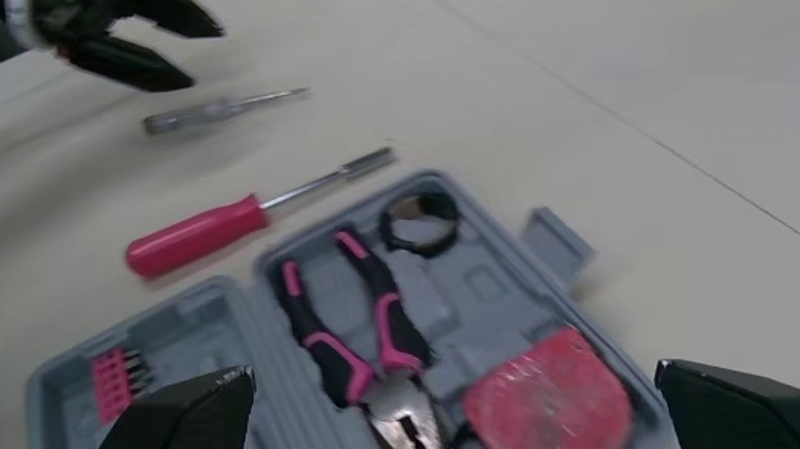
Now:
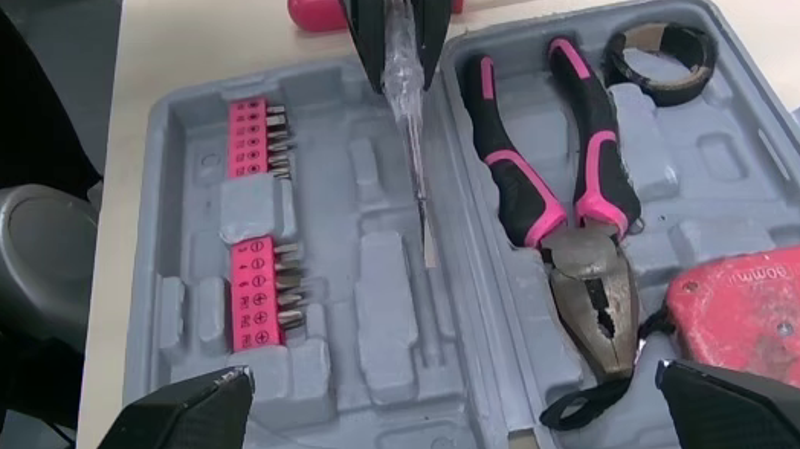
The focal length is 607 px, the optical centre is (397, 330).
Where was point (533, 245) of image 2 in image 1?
[354, 403]
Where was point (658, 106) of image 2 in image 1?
[428, 258]
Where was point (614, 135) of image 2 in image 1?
[396, 294]
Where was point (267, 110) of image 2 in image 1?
[124, 356]
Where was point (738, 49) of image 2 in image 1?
[469, 201]
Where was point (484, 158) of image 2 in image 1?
[303, 343]
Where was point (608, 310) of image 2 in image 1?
[421, 439]
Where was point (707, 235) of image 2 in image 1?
[480, 352]
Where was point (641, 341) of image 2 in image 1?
out of view
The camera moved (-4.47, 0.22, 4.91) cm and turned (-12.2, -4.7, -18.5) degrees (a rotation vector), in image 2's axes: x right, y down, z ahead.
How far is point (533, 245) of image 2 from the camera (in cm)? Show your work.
In image 1: (354, 403)
Lens distortion: small
With the camera's turn undone = (354, 403) rotated by (12.2, 4.7, 18.5) degrees = (403, 266)
Shift in x = 403 - 533 = -130 px
Pixels from centre = 403 - 397 = 6 px
Depth = (focal length · move right - pixels from centre · move ahead) / shift = (607 · (-4.47) - 6 · 4.91) / (-130) = (-2713.29 - 29.46) / (-130) = -2742.75 / (-130) = 21.1 cm
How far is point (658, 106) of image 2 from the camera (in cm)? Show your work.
In image 1: (428, 258)
Lens distortion: small
With the camera's turn undone = (428, 258) rotated by (12.2, 4.7, 18.5) degrees = (524, 145)
Shift in x = 524 - 658 = -134 px
Pixels from centre = 524 - 397 = 127 px
Depth = (focal length · move right - pixels from centre · move ahead) / shift = (607 · (-4.47) - 127 · 4.91) / (-134) = (-2713.29 - 623.57) / (-134) = -3336.86 / (-134) = 24.9 cm
